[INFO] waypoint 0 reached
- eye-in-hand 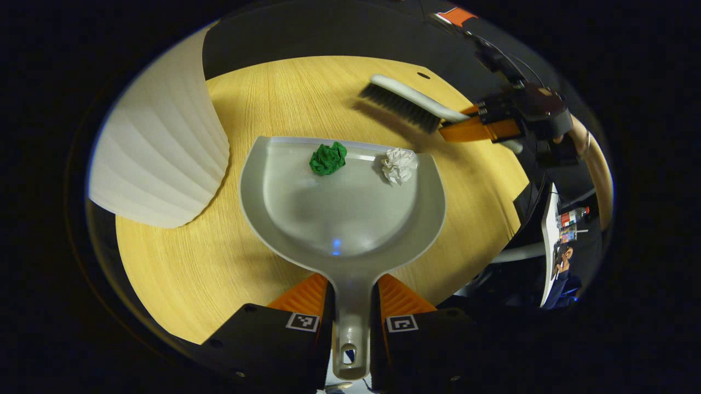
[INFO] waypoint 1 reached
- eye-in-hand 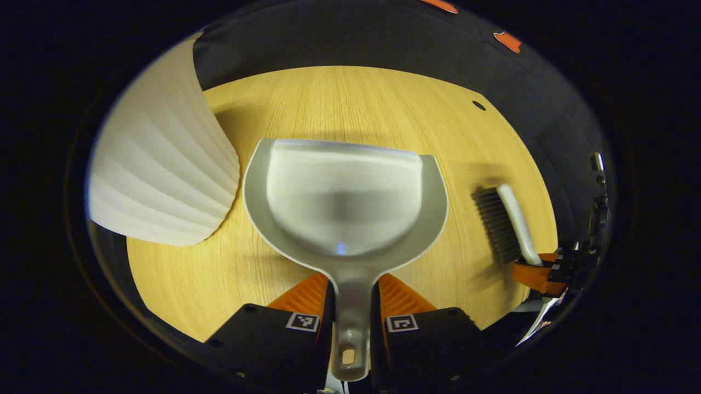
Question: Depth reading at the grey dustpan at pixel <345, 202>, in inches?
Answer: 6.2

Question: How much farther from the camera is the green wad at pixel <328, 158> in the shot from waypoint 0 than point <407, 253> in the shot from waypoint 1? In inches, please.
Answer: 1.1

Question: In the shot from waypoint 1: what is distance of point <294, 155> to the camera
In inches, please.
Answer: 6.2

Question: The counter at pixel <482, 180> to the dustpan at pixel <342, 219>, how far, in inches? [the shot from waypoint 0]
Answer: 11.1

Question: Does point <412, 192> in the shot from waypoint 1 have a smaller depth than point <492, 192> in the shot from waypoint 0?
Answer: yes

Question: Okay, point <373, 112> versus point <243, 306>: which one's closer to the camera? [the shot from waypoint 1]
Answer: point <243, 306>

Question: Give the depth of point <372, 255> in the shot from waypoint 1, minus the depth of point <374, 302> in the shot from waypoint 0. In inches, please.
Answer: 2.0

